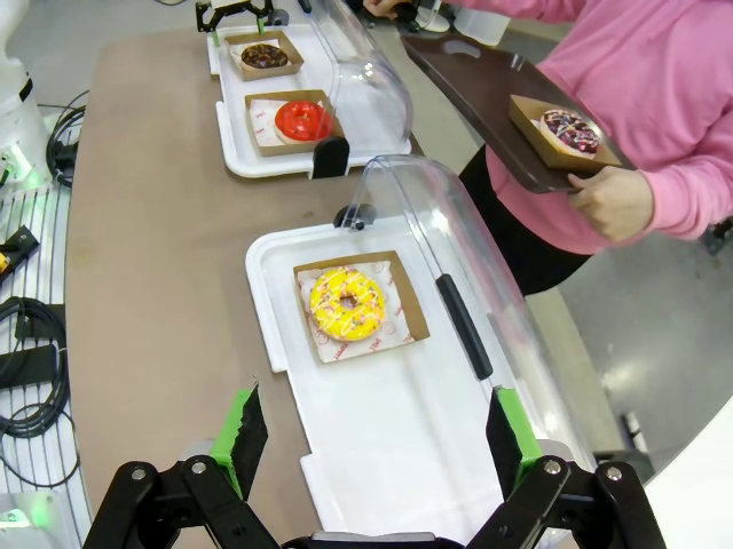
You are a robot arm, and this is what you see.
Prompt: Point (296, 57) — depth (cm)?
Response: It's roughly 73.1 cm from the lens.

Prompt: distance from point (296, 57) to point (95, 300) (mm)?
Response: approx 586 mm

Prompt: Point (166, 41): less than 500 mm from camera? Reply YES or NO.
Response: NO

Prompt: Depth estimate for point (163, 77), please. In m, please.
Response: Roughly 0.663 m from the viewpoint.

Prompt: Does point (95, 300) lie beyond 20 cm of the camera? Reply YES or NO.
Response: YES

